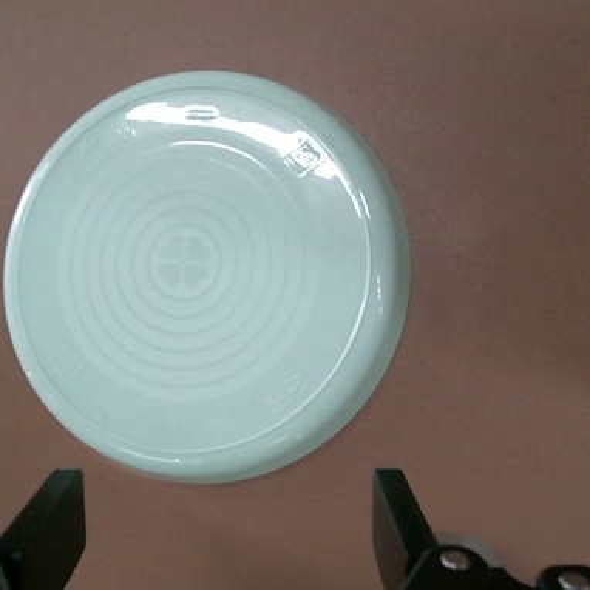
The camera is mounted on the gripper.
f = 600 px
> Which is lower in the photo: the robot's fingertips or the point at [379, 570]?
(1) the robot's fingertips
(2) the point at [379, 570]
2
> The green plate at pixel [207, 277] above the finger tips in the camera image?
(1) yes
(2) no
1
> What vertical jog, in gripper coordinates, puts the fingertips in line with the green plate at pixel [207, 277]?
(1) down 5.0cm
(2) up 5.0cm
2
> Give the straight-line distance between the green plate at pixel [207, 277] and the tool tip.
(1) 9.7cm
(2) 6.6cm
1
